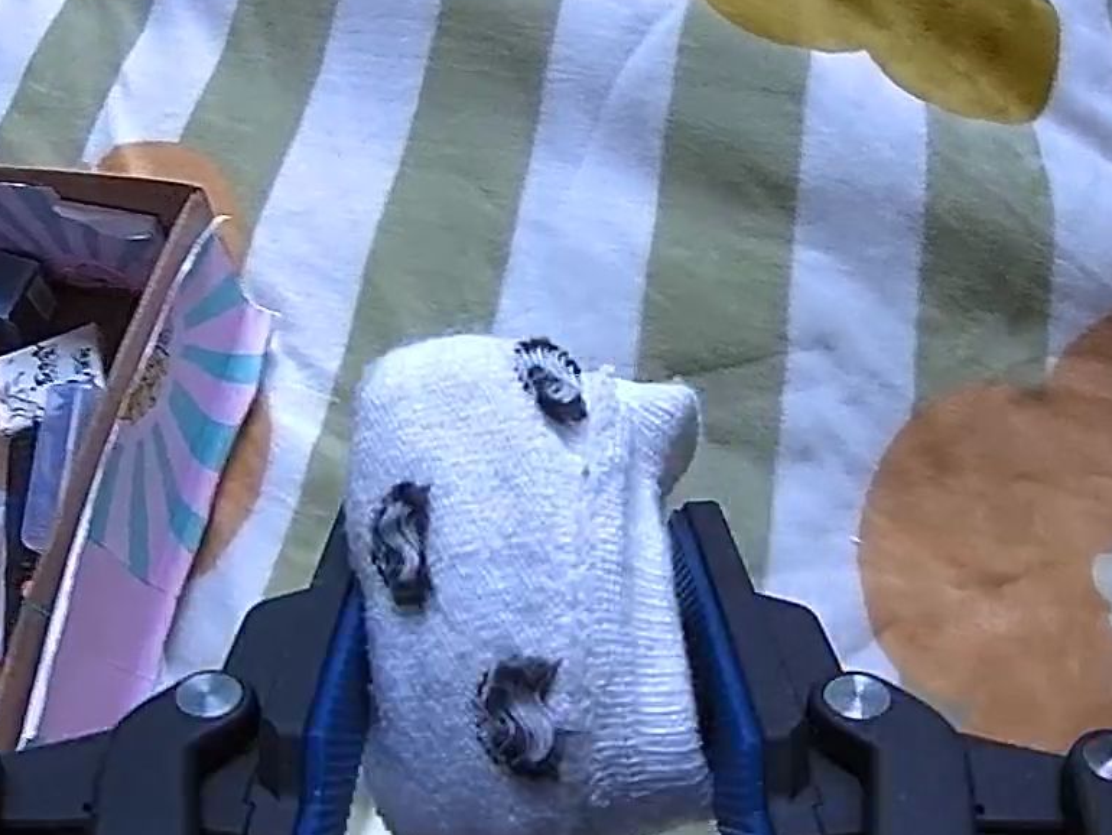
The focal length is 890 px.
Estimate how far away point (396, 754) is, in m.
0.088
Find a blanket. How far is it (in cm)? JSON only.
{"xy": [1047, 246], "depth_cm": 39.2}
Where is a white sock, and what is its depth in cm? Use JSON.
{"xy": [535, 721], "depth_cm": 8.2}
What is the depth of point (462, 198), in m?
0.463
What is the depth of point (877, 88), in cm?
44.1
